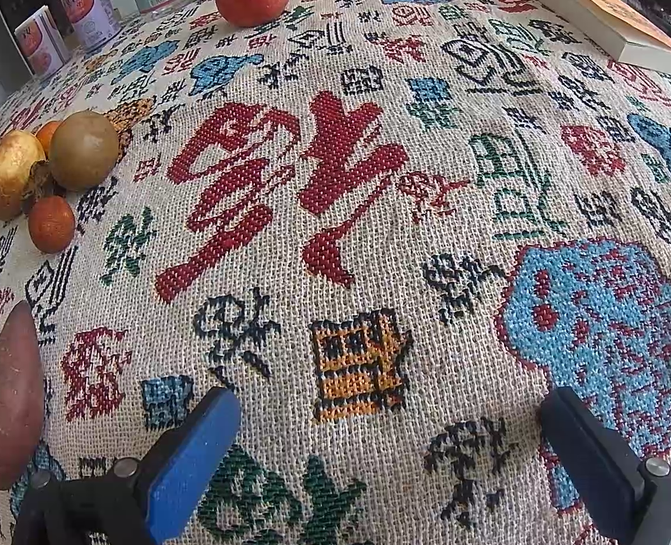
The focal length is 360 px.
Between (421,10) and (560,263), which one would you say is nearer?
(560,263)

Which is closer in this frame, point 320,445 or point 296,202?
point 320,445

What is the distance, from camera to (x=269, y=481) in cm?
10.0

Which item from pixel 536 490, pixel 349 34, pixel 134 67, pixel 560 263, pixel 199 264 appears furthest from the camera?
pixel 134 67

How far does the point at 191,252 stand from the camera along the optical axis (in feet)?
0.482

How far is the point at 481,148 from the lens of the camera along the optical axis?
5.99 inches

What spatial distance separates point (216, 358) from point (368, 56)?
0.184m

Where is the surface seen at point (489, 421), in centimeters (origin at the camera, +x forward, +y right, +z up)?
(9.9, 4.8, -4.7)

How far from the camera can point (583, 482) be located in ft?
0.205

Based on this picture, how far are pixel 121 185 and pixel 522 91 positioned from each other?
24.0 cm

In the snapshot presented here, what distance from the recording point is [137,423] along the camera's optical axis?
115mm

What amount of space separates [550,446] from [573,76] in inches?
9.13

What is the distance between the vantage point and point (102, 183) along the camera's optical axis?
18.6 cm

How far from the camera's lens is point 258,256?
14.0cm

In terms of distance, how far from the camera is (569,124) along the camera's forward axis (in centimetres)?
15.6

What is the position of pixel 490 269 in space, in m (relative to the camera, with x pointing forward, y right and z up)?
(0.123, 0.057, 0.001)

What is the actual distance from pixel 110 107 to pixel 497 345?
319mm
